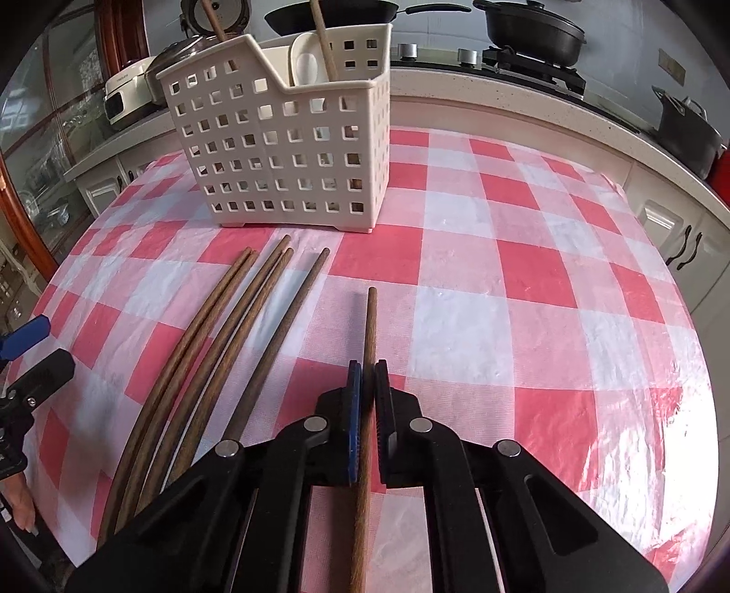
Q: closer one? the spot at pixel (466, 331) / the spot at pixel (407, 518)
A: The spot at pixel (407, 518)
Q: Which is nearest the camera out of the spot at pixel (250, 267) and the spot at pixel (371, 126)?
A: The spot at pixel (371, 126)
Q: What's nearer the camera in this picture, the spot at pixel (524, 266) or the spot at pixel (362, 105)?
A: The spot at pixel (362, 105)
